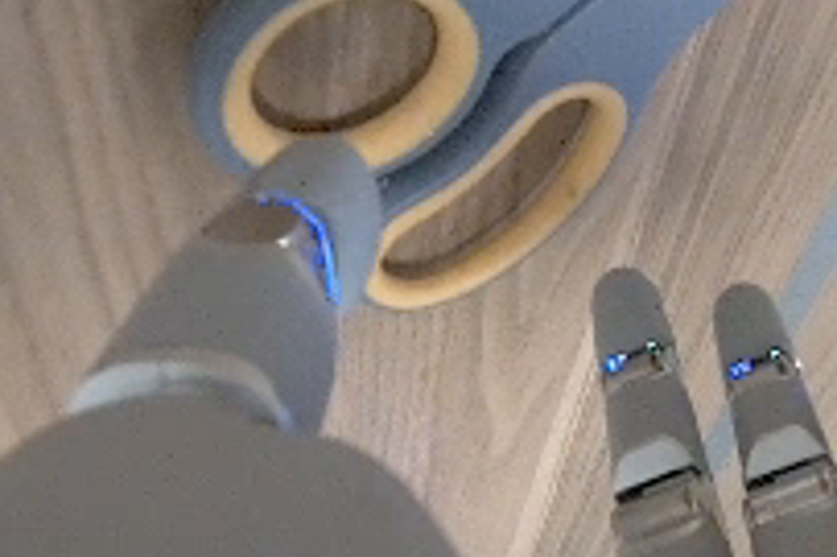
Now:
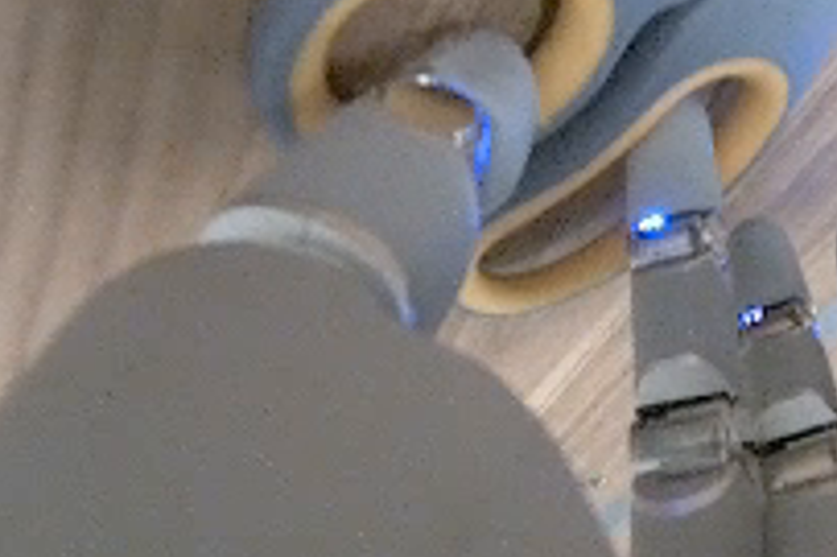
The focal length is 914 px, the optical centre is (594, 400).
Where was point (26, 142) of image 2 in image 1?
out of view
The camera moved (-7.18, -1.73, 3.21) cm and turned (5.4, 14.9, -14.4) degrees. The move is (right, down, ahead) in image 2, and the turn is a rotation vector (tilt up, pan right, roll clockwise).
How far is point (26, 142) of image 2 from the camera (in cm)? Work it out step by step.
Match in image 1: out of view, so can't triangulate
Depth ≈ 10.1 cm
